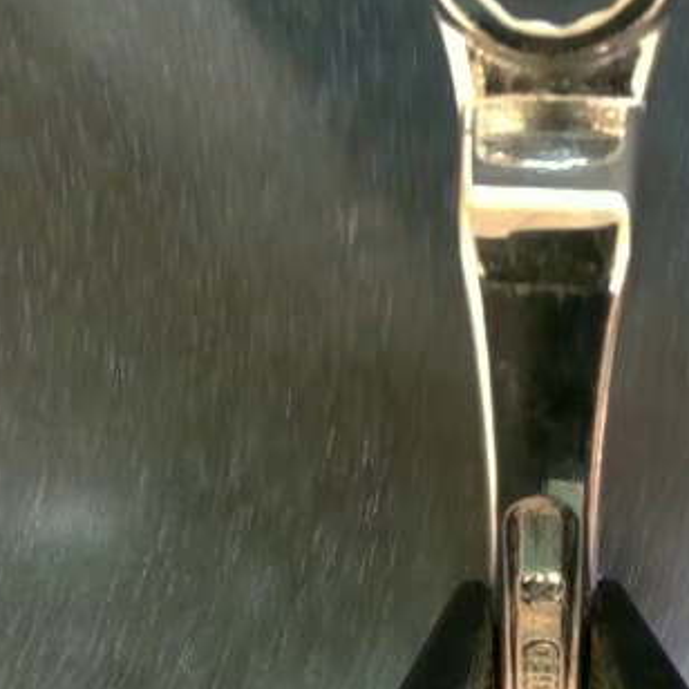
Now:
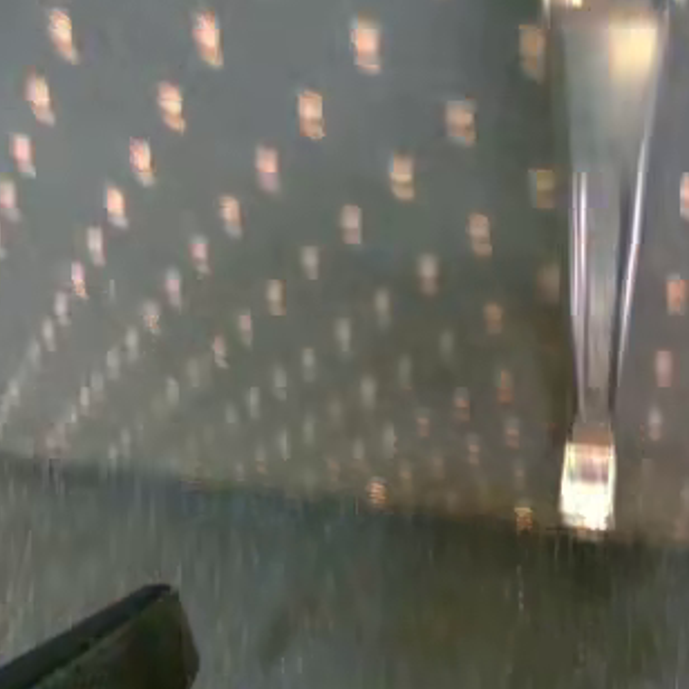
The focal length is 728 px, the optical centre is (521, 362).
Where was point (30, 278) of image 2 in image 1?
out of view
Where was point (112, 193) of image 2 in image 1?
out of view
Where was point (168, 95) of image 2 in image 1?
out of view
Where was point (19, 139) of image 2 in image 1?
out of view
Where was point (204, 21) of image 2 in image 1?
out of view
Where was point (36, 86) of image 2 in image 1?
out of view
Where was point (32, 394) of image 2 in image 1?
out of view
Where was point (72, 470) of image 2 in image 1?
out of view
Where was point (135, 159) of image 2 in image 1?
out of view
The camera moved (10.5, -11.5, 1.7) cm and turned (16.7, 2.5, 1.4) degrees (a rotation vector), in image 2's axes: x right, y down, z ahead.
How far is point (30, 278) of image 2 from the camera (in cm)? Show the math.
Match in image 1: out of view, so can't triangulate
Depth ≈ 18.1 cm
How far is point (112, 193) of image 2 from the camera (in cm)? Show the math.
Match in image 1: out of view, so can't triangulate
Depth ≈ 14.9 cm
